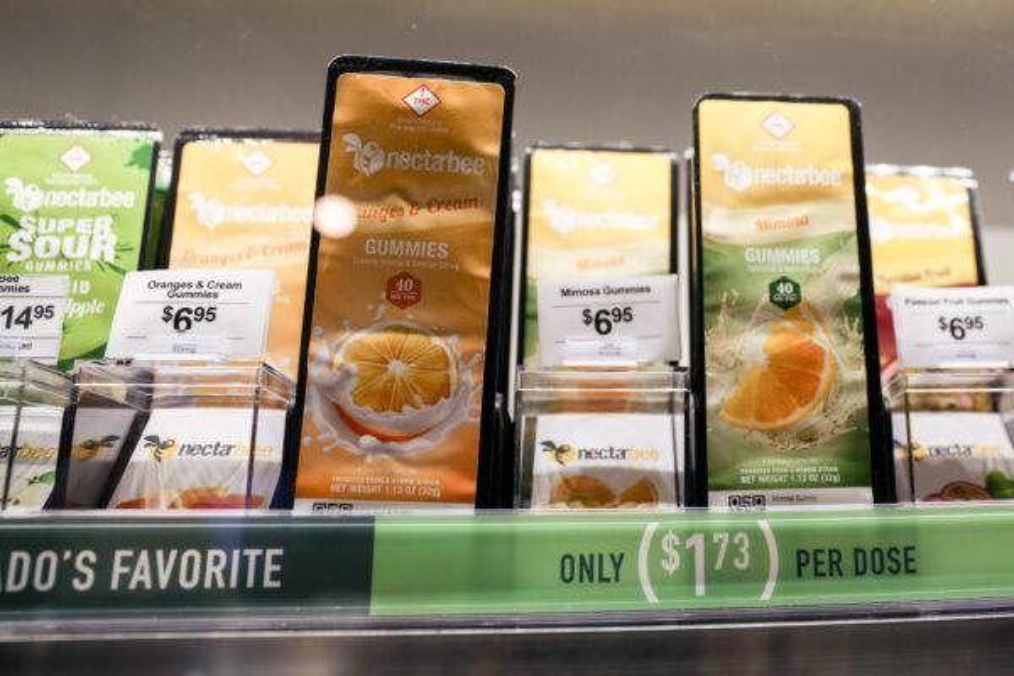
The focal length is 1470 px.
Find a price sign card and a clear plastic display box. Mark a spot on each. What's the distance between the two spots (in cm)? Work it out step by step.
Price sign card: pixel (193, 315), depth ≈ 55.7 cm
Clear plastic display box: pixel (176, 435), depth ≈ 55.9 cm
Gap across the image ≈ 4.6 cm
Depth gap = 55.9 - 55.7 = 0.2 cm
Total distance = √(gap across the image² + depth gap²) = √(4.6² + 0.2²) = 4.6 cm
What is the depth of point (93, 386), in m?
0.550
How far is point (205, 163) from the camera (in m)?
0.711
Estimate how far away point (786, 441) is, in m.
0.567
